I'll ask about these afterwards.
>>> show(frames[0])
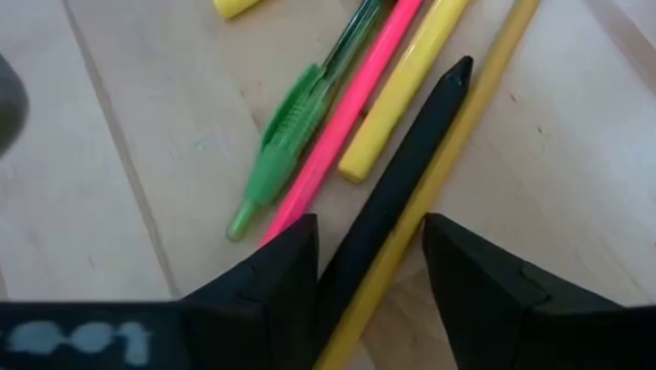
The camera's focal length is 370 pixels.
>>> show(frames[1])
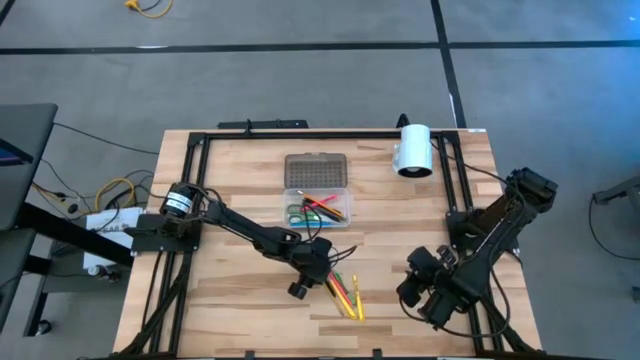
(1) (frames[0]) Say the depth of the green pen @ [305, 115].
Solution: About 10 centimeters
